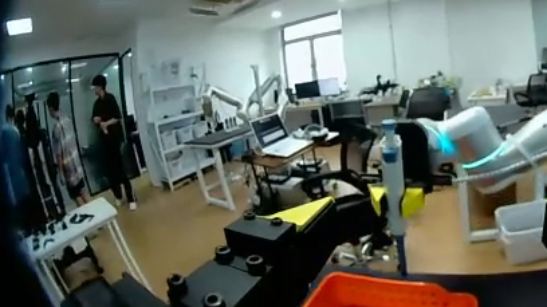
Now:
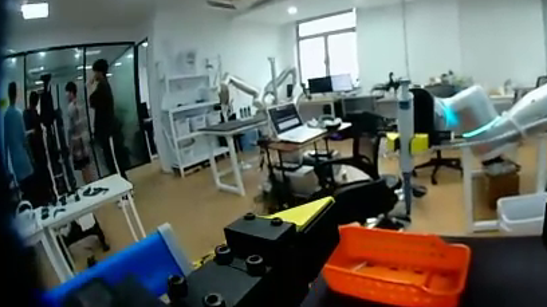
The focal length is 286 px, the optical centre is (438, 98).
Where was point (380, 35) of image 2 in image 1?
[366, 37]
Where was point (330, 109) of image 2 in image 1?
[318, 114]
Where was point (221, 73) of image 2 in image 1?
[205, 83]
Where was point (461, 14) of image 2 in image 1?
[449, 12]
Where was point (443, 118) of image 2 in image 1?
[439, 149]
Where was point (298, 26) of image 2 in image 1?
[283, 30]
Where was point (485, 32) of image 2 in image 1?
[474, 31]
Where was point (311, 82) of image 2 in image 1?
[298, 87]
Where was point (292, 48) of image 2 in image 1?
[278, 53]
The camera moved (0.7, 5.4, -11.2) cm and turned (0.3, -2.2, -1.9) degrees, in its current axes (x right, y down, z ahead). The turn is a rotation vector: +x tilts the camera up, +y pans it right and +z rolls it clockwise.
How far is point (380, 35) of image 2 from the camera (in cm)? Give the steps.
Same point in image 1: (366, 37)
Lens distortion: small
Corrected for the turn = (366, 37) rotated by (-0.3, 2.2, 1.9) degrees = (380, 37)
Disparity in y = 37 - 35 = 2 px, too small to triangulate
Estimated depth ≈ 548.3 cm
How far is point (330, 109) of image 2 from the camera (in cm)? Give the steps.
Same point in image 1: (318, 114)
Lens distortion: too large to triangulate
Estimated depth ≈ 534.4 cm
